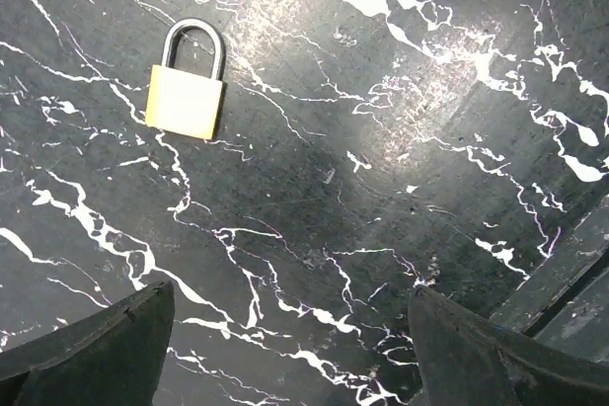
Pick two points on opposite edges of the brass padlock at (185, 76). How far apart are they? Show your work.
Actual size: about 4.4 cm
Edges: (152, 71), (222, 82)
Size in the image = sqrt((222 - 152)^2 + (82 - 71)^2) = 71 px
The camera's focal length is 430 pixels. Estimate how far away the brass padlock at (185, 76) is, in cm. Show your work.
Depth = focal length * actual size / size in the image = 430 * 4.4 / 71 = 26.6 cm
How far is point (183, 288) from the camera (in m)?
0.30
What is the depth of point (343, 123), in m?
0.27
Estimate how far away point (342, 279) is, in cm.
29.8
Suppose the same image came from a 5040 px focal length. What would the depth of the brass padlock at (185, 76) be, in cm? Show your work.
Depth = focal length * actual size / size in the image = 5040 * 4.4 / 71 = 312.3 cm
